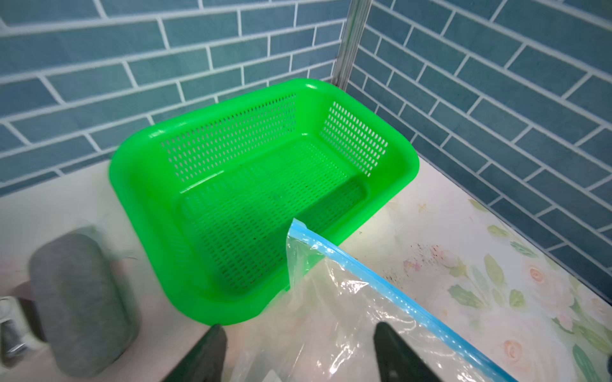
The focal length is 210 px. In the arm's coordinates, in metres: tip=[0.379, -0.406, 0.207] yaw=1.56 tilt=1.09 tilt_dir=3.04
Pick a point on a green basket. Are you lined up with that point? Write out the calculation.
Green basket: at (132, 198)
Spot straight below the gripper: (272, 351)
Gap right in the picture ≈ -0.162 m
Gap up in the picture ≈ 0.124 m
Picture right, in the arm's axes = (cos(yaw), sin(yaw)) = (cos(1.56), sin(1.56)) = (0.011, 1.000)
Picture up, in the arm's axes = (-sin(yaw), cos(yaw)) = (-1.000, 0.011)
Move = gap right · picture right + gap up · picture up = -0.162 · (0.011, 1.000) + 0.124 · (-1.000, 0.011) = (-0.126, -0.161) m
Goal = tip + move = (0.379, -0.406) + (-0.126, -0.161) = (0.253, -0.567) m
Length of the move = √((-0.126)² + (-0.161)²) = 0.204 m
Lined up (within 0.02 m)? 0.204 ≥ 0.02, so no
